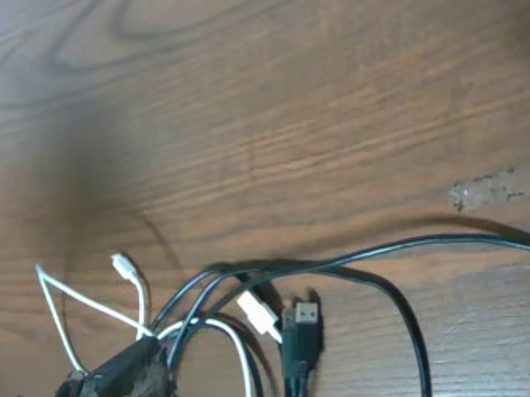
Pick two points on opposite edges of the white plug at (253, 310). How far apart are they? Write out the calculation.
True size ≈ 3.8 cm
Edges: (239, 296), (280, 337)
Apparent size = √((280 - 239)² + (337 - 296)²) = 58 px
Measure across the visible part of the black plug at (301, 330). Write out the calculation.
True size ≈ 4.3 cm
Edges: (301, 302), (301, 379)
Apparent size = 379 - 302 = 77 px
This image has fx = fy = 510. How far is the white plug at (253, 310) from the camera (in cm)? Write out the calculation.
Depth = focal length · true size / apparent size = 510 · 3.8 / 58 = 33.4 cm
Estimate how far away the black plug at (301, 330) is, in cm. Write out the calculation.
Depth = focal length · true size / apparent size = 510 · 4.3 / 77 = 28.5 cm
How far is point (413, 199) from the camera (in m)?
0.281
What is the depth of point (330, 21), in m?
0.321
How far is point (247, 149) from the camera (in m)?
0.341
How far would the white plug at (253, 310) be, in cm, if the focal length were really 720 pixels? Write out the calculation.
Depth = focal length · true size / apparent size = 720 · 3.8 / 58 = 47.2 cm
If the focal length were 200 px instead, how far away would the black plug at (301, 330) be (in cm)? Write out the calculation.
Depth = focal length · true size / apparent size = 200 · 4.3 / 77 = 11.2 cm
